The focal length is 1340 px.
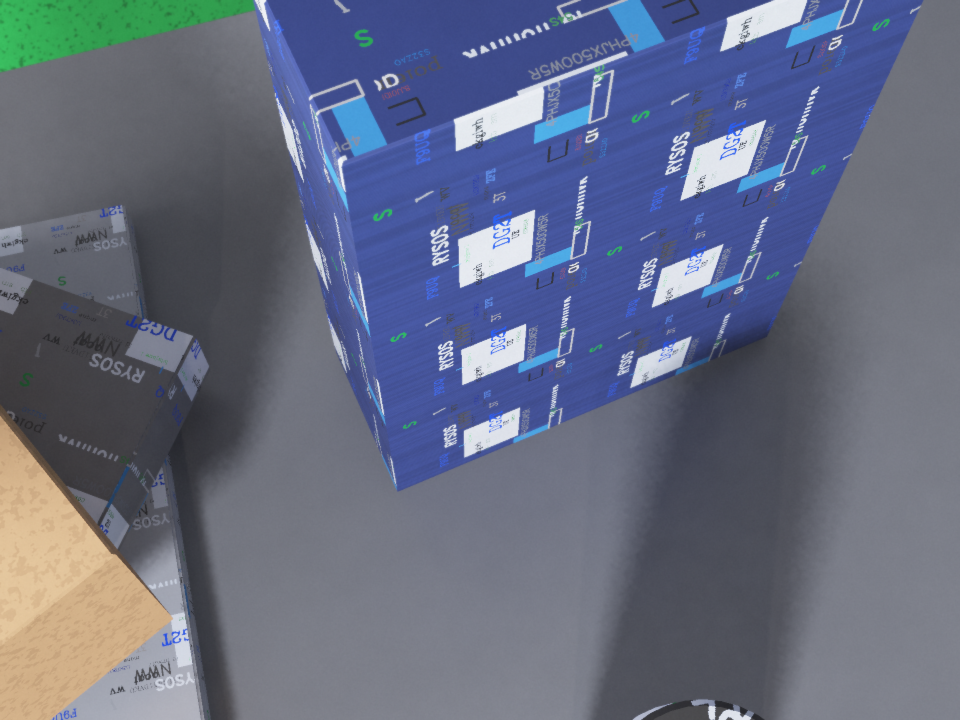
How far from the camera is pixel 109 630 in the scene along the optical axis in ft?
1.334

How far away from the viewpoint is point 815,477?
50.7 centimetres

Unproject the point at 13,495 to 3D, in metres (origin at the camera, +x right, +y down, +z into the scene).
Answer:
(-0.131, 0.038, 0.376)

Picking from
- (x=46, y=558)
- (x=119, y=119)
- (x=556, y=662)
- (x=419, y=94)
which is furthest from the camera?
(x=119, y=119)

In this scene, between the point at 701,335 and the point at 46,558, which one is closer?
the point at 46,558

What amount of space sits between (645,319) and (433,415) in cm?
8.0

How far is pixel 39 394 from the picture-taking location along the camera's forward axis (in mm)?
473

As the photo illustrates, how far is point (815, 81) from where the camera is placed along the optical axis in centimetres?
35.7

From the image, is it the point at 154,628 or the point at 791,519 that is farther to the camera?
the point at 791,519

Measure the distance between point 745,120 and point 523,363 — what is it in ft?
0.398

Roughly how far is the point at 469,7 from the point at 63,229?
276 millimetres

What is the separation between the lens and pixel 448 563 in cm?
49.3

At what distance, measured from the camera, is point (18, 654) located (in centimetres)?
37.1

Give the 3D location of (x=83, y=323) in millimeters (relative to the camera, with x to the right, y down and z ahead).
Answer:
(-144, -13, 484)

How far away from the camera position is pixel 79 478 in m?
0.460

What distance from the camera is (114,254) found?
52.9 cm

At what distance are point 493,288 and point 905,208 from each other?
247 mm

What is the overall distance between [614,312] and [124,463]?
17.6 cm

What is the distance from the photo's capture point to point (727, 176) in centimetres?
38.6

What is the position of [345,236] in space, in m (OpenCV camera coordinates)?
(-0.034, -0.032, 0.341)

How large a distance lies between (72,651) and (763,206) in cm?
25.0

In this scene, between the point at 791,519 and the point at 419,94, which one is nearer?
the point at 419,94

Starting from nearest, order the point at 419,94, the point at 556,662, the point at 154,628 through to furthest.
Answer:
the point at 419,94 → the point at 154,628 → the point at 556,662
